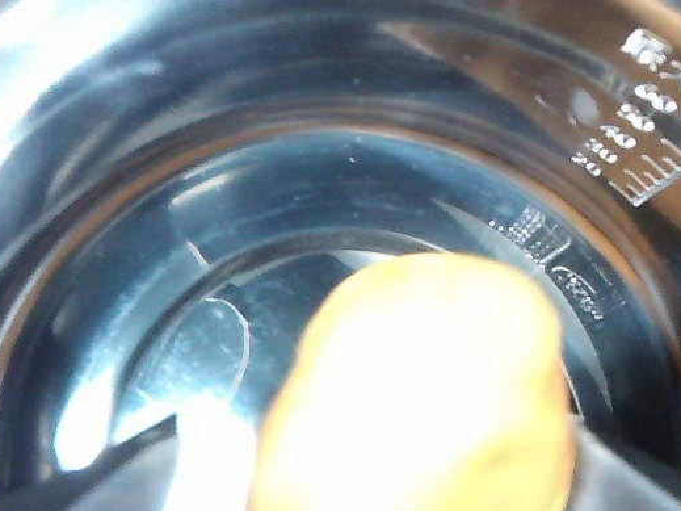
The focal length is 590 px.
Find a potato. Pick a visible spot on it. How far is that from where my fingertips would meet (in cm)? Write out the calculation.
Where the fingertips would meet: pixel (372, 427), depth ≈ 13.4 cm
Potato: pixel (415, 440), depth ≈ 9.8 cm
Forward = object depth - fingertip depth = 9.8 - 13.4 = -3.6 cm
Right of the fingertips ≈ 0.7 cm
Down from the fingertips ≈ -0.5 cm
Total distance = sqrt(forward^2 + right^2 + down^2) = sqrt((-3.6)^2 + 0.7^2 + (-0.5)^2) = 3.7 cm
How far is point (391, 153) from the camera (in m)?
0.143
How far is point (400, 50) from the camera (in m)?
0.111
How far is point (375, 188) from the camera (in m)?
0.153
